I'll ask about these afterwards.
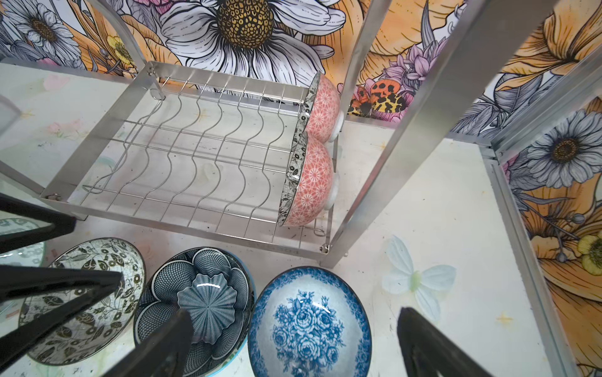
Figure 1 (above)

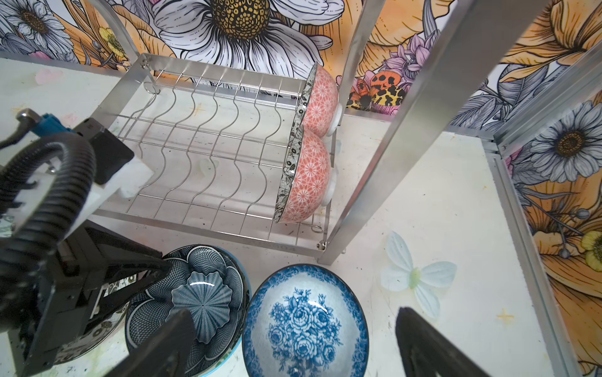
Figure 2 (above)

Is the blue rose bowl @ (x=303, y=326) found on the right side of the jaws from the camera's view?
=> yep
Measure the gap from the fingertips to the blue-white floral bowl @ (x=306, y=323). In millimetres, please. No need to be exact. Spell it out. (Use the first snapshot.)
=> one hundred seventy-eight millimetres
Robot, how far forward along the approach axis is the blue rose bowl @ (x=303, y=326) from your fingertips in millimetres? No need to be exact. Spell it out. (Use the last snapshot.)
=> ninety-four millimetres
